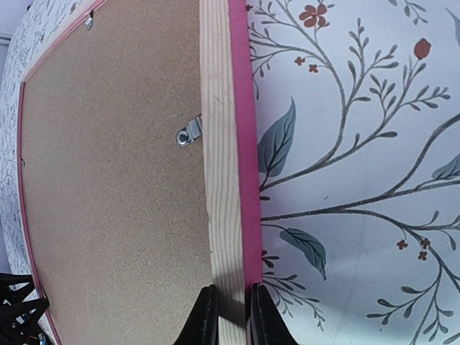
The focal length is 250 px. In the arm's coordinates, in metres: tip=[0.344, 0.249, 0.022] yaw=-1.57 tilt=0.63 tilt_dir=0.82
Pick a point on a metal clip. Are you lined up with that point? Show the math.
Metal clip: at (192, 132)
Where the gripper would land, going straight down: (248, 283)
Gap right in the image ≈ -0.023 m
Gap up in the image ≈ 0.070 m
Image right, in the arm's axes = (cos(yaw), sin(yaw)) = (cos(-1.57), sin(-1.57)) = (0.001, -1.000)
Image up, in the arm's axes = (-sin(yaw), cos(yaw)) = (1.000, 0.001)
Move = gap right · image right + gap up · image up = -0.023 · (0.001, -1.000) + 0.070 · (1.000, 0.001) = (0.070, 0.023) m
New position = tip + move = (0.344, 0.249) + (0.070, 0.023) = (0.414, 0.272) m
Distance to move = √(0.070² + 0.023²) = 0.074 m
Lined up (within 0.02 m)? 0.074 ≥ 0.02, so no
